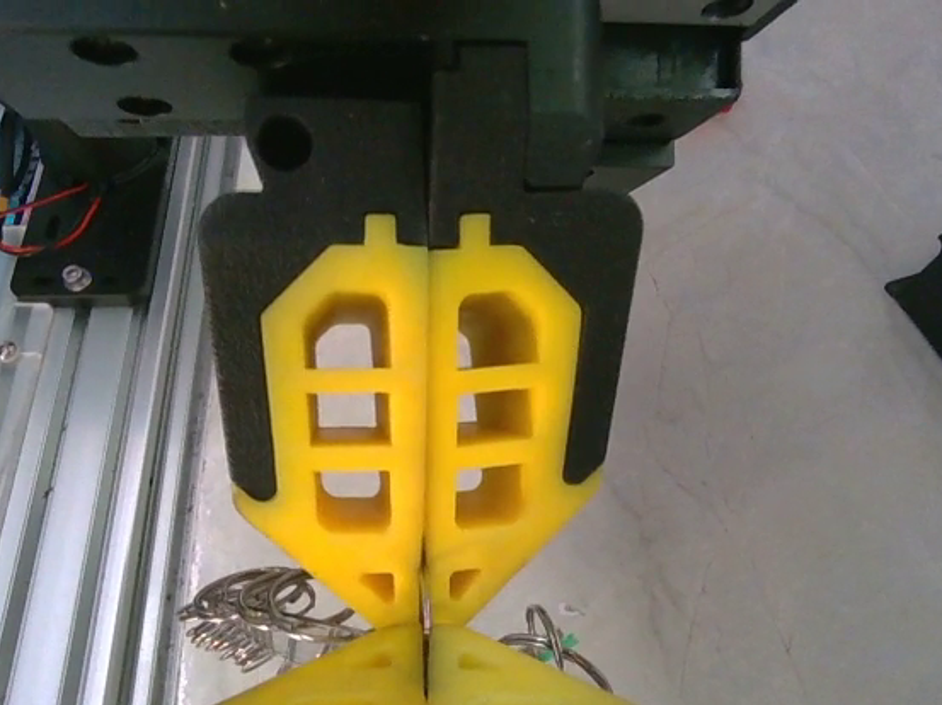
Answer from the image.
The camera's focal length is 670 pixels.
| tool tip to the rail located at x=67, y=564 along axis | 16.1 centimetres |
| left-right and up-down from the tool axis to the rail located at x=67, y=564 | 15.3 centimetres to the left, 11.5 centimetres down |
